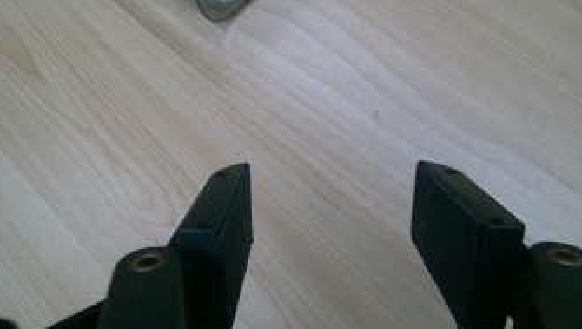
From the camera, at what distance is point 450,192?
0.079 m

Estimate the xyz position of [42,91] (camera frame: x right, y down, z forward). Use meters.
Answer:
(-0.133, -0.039, 0.205)

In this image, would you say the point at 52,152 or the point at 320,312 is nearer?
the point at 320,312

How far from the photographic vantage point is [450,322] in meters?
0.152

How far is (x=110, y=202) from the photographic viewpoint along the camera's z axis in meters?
0.182

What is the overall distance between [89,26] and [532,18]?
0.239 m

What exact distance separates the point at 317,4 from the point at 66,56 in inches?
5.53

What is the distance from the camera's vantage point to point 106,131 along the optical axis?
19.4cm

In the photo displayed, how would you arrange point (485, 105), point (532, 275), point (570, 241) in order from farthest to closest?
point (485, 105), point (570, 241), point (532, 275)

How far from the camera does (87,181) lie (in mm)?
187

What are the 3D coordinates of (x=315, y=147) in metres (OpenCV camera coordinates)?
(0.012, -0.008, 0.180)

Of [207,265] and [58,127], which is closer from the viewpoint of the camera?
[207,265]

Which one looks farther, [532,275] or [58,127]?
[58,127]

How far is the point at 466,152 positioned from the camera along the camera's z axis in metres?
0.172

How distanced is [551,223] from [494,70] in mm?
77

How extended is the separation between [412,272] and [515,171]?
2.60 inches

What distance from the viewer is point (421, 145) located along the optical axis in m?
0.175

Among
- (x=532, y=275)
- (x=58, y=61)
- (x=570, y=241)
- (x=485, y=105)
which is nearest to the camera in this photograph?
(x=532, y=275)

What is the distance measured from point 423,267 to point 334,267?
3.8 cm

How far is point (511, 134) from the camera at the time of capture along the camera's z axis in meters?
0.173

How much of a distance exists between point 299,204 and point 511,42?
0.134 metres

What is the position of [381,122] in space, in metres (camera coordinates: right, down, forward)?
(0.044, -0.020, 0.181)

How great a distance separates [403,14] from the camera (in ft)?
0.646
